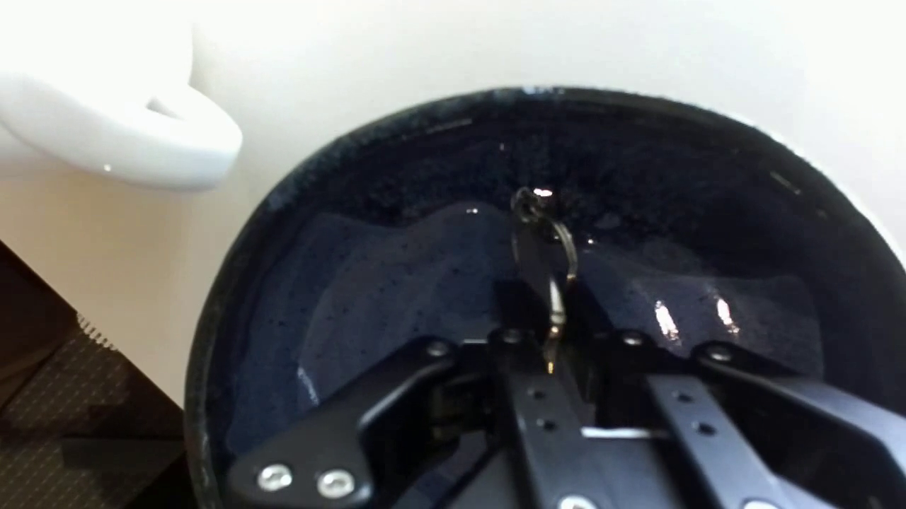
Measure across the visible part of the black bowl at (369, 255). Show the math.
Real span ≈ 15.6 cm
Opposite edges: (199, 319), (873, 227)
Span in the image = sqrt((873 - 199)^2 + (319 - 227)^2) = 680 px
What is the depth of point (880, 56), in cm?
17.0
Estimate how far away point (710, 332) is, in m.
0.166
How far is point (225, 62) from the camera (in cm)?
18.1
